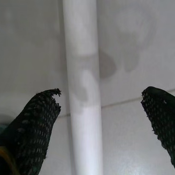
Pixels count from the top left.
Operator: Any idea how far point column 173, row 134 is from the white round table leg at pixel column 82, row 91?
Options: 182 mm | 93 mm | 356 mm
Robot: 93 mm
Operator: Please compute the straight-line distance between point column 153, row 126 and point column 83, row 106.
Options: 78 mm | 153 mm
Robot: 78 mm
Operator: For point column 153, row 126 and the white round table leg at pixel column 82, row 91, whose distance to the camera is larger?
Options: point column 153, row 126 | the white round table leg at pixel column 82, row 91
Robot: the white round table leg at pixel column 82, row 91
